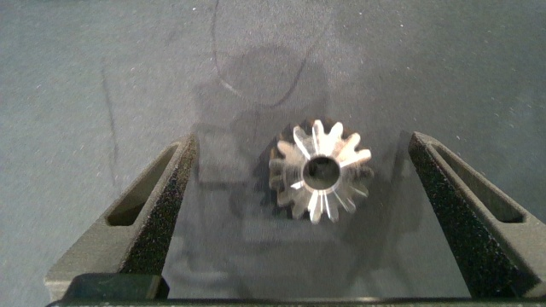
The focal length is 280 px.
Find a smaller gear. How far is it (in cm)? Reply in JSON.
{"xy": [320, 170], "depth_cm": 11.8}
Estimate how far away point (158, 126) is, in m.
0.131
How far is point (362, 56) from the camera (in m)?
0.125
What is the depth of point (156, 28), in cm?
12.2
